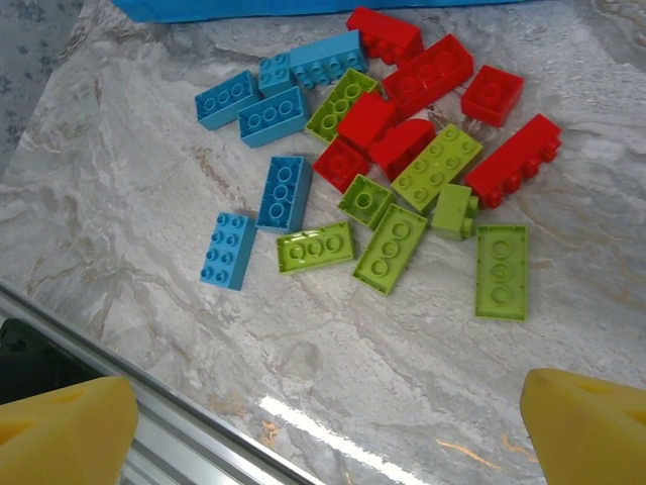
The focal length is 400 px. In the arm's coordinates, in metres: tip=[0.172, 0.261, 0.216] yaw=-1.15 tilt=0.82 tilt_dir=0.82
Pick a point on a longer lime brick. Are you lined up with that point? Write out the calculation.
Longer lime brick: at (440, 164)
Going straight down, the gripper lands at: (442, 372)
Offset right in the image ≈ 0.017 m
Offset up in the image ≈ 0.145 m
Image right, in the arm's axes = (cos(yaw), sin(yaw)) = (cos(-1.15), sin(-1.15)) = (0.408, -0.913)
Image up, in the arm's axes = (-sin(yaw), cos(yaw)) = (0.913, 0.408)
Move = offset right × image right + offset up × image up = 0.017 × (0.408, -0.913) + 0.145 × (0.913, 0.408) = (0.139, 0.044) m
Target = tip + move = (0.172, 0.261) + (0.139, 0.044) = (0.311, 0.305) m
Length of the move = √(0.139² + 0.044²) = 0.146 m
Lined up (within 0.02 m)? 0.146 ≥ 0.02, so no
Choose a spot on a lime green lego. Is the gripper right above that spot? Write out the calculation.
Lime green lego: at (501, 272)
Going straight down, the gripper lands at: (442, 372)
Offset right in the image ≈ 0.046 m
Offset up in the image ≈ 0.065 m
Image right, in the arm's axes = (cos(yaw), sin(yaw)) = (cos(-1.15), sin(-1.15)) = (0.408, -0.913)
Image up, in the arm's axes = (-sin(yaw), cos(yaw)) = (0.913, 0.408)
Move = offset right × image right + offset up × image up = 0.046 × (0.408, -0.913) + 0.065 × (0.913, 0.408) = (0.078, -0.015) m
Target = tip + move = (0.172, 0.261) + (0.078, -0.015) = (0.250, 0.246) m
Length of the move = √(0.078² + (-0.015)²) = 0.079 m
Lined up (within 0.02 m)? 0.079 ≥ 0.02, so no
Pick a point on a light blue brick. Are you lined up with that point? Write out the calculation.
Light blue brick: at (234, 232)
Going straight down, the gripper lands at: (442, 372)
Offset right in the image ≈ -0.158 m
Offset up in the image ≈ 0.118 m
Image right, in the arm's axes = (cos(yaw), sin(yaw)) = (cos(-1.15), sin(-1.15)) = (0.408, -0.913)
Image up, in the arm's axes = (-sin(yaw), cos(yaw)) = (0.913, 0.408)
Move = offset right × image right + offset up × image up = -0.158 × (0.408, -0.913) + 0.118 × (0.913, 0.408) = (0.043, 0.192) m
Target = tip + move = (0.172, 0.261) + (0.043, 0.192) = (0.215, 0.453) m
Length of the move = √(0.043² + 0.192²) = 0.197 m
Lined up (within 0.02 m)? 0.197 ≥ 0.02, so no
